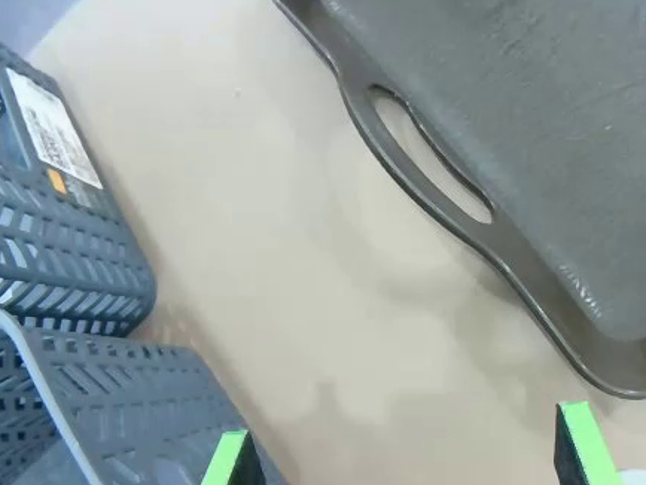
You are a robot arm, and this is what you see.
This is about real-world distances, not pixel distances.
Q: distance between point (478, 458) and point (488, 348)?
Answer:
approximately 5 cm
camera to point (478, 458) distance pls
Answer:
approximately 22 cm
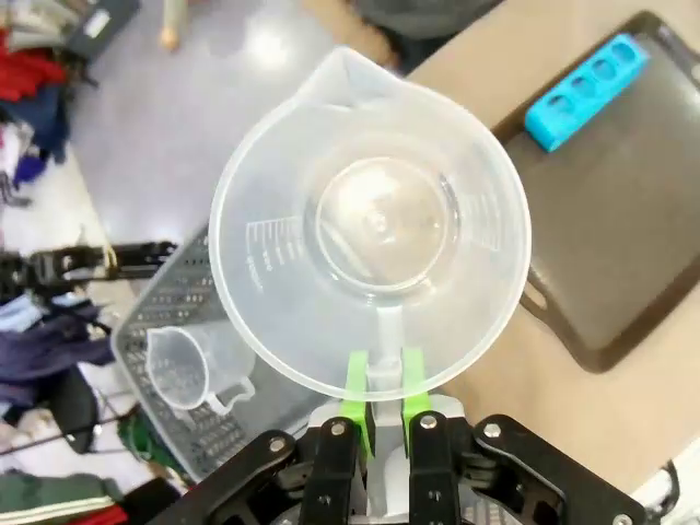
Q: distance between the cup at (371, 218) and point (520, 491)?
Answer:
approximately 13 cm
camera to the cup at (371, 218) distance pls
Answer:
approximately 18 cm
